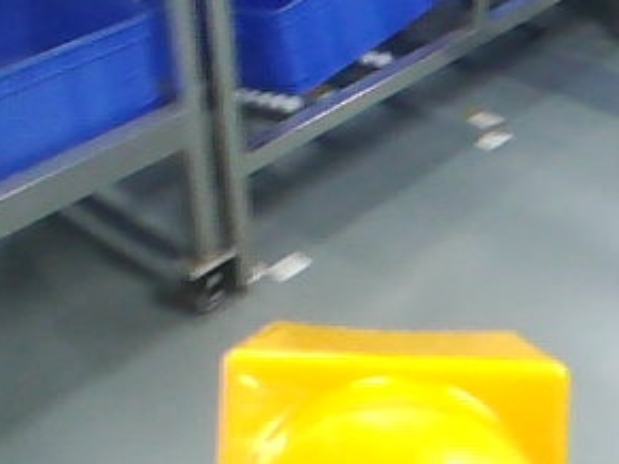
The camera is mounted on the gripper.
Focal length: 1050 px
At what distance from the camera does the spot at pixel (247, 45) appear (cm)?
192.2 centimetres.
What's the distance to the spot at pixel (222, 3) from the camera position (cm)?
157.2 centimetres.
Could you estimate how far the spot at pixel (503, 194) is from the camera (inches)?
83.5 inches.
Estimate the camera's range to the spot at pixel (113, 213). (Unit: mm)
2105 millimetres.
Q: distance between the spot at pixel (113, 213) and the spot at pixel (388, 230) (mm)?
542 millimetres.
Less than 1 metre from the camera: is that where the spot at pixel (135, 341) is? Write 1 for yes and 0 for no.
0
